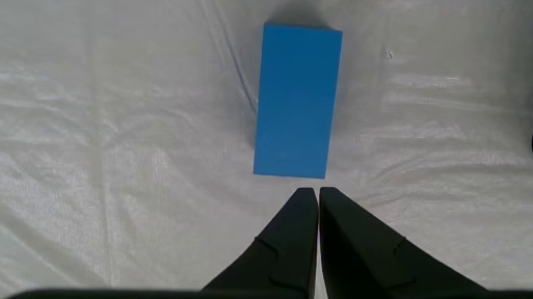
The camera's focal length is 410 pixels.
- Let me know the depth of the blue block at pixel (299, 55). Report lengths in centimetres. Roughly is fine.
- 21 centimetres.
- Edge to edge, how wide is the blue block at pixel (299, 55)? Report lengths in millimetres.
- 40 millimetres.
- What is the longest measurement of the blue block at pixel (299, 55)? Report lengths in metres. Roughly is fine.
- 0.08 metres.
